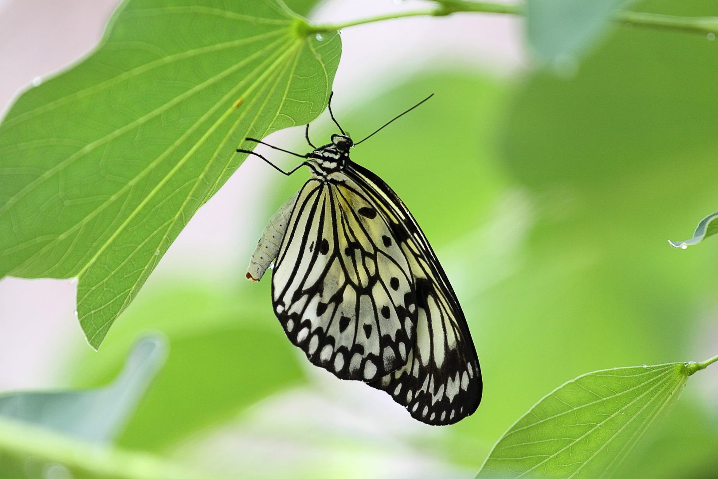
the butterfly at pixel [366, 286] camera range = 23.0cm
